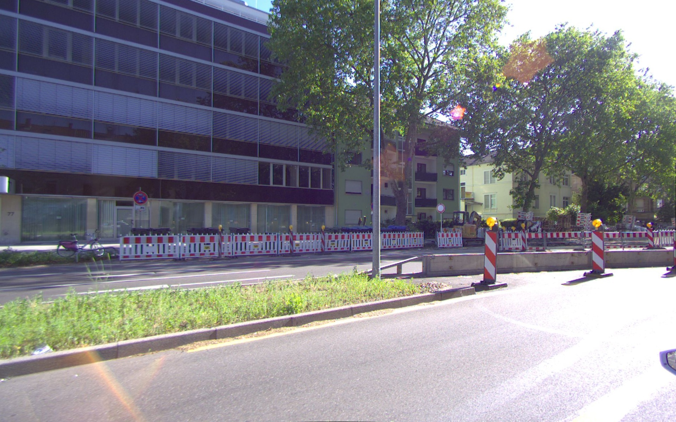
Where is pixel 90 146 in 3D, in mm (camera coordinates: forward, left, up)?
(21755, 15679, 4081)

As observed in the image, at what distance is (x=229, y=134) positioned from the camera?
26.7 meters

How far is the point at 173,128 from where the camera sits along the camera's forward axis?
24473 millimetres

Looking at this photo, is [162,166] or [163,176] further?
[162,166]

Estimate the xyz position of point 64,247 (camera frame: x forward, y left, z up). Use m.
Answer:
(14.67, 11.67, -1.36)

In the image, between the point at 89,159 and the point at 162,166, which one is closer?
the point at 89,159

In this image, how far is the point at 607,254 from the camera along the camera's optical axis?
11.2 metres

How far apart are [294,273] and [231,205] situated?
65.5ft

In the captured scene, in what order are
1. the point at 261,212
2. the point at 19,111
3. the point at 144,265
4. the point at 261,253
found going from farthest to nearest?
the point at 261,212, the point at 19,111, the point at 261,253, the point at 144,265

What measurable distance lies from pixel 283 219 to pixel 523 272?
23.0m

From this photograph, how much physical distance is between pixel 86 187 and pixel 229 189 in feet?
29.4

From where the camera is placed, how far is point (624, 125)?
109ft

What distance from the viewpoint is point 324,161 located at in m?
31.6

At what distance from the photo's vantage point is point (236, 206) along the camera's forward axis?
28.0 m

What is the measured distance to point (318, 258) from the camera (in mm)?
13905

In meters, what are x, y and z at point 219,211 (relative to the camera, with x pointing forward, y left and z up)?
(27.16, 9.52, 0.15)

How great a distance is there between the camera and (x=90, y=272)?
10013mm

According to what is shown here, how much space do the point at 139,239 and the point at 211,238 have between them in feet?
8.99

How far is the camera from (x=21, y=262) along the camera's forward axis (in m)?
12.4

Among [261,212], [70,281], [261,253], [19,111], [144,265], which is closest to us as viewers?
[70,281]

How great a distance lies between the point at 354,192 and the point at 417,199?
28.2 ft

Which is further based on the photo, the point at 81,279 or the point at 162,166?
the point at 162,166

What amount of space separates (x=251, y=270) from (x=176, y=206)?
18.4m
